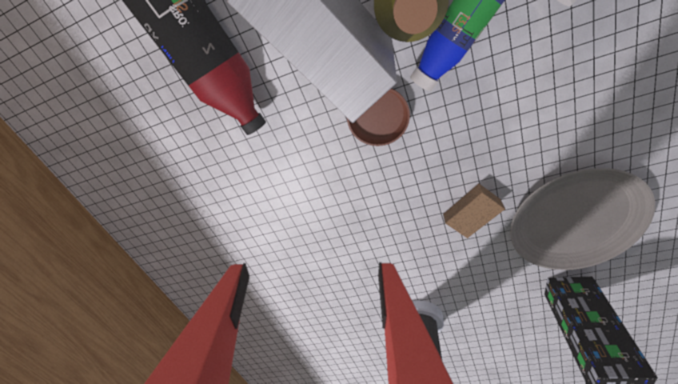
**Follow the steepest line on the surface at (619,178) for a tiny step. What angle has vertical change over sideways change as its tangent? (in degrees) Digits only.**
31

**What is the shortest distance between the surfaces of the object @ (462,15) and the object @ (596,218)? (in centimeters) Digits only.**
21

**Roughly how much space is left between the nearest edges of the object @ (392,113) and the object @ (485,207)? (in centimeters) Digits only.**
14

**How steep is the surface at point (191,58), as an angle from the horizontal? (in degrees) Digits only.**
8

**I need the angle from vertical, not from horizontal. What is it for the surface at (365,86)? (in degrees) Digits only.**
90

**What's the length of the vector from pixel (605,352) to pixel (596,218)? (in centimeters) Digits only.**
18

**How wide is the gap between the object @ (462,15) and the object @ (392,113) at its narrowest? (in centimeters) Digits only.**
2

